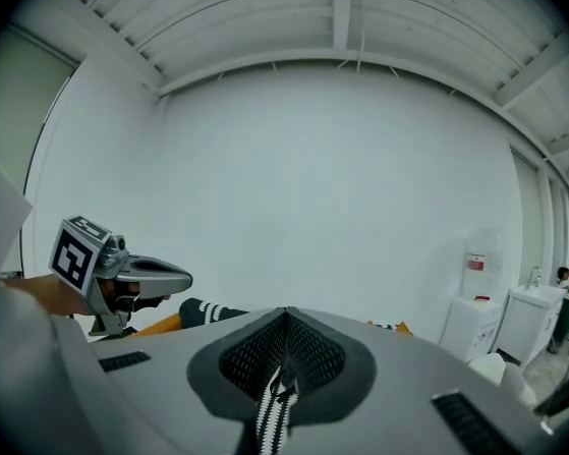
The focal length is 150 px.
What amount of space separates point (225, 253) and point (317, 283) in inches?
24.18

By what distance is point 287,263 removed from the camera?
0.91 meters

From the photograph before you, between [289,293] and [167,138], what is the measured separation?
171.7 cm

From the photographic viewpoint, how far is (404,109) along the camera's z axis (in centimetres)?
78.9

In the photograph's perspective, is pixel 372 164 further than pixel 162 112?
No

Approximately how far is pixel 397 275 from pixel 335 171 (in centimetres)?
74.3

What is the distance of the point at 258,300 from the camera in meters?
0.92

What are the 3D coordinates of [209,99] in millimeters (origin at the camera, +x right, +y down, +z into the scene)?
(-689, -1178, 1087)

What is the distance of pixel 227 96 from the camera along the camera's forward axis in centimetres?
105.3

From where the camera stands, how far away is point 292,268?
90.1 centimetres

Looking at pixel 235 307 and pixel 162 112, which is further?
pixel 162 112

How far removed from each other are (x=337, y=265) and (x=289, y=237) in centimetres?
32.8

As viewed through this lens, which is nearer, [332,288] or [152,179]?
[332,288]

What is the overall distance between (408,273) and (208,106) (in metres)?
2.01

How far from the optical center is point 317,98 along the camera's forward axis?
3.006 ft

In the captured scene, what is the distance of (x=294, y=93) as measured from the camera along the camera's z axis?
37.43 inches

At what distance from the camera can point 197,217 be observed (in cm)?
102.0

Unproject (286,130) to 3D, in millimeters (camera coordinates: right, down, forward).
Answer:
(14, -658, 946)

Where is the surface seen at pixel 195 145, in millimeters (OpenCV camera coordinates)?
(-722, -675, 1070)

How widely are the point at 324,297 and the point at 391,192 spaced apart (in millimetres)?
761

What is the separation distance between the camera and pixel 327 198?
889mm
